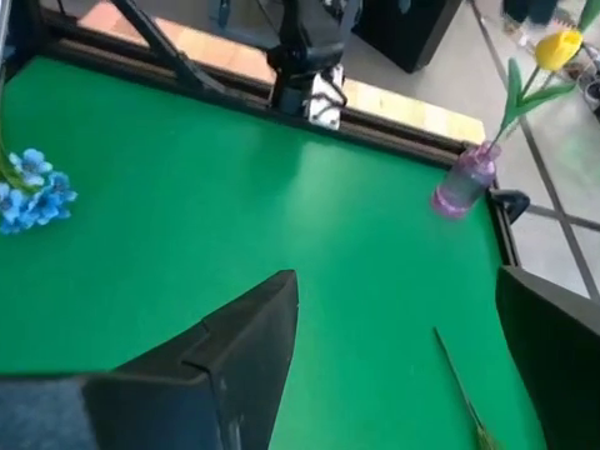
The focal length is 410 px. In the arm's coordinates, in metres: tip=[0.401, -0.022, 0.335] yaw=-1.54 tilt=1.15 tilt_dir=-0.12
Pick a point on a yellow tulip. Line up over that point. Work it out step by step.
Yellow tulip: pixel (558, 48)
Spot straight below the gripper: below the picture
Gap right in the picture ~ 0.200 m
Gap up in the picture ~ 0.330 m
Picture right, in the arm's axes = (cos(yaw), sin(yaw)) = (cos(-1.54), sin(-1.54)) = (0.031, -1.000)
Picture up, in the arm's axes = (-sin(yaw), cos(yaw)) = (1.000, 0.031)
Move = gap right * picture right + gap up * picture up = 0.200 * (0.031, -1.000) + 0.330 * (1.000, 0.031) = (0.336, -0.190) m
Goal = tip + move = (0.401, -0.022) + (0.336, -0.190) = (0.737, -0.212) m
Length of the move = sqrt(0.336**2 + (-0.190)**2) = 0.386 m
Lined up before moving (within 0.02 m)? 0.386 >= 0.02, so no
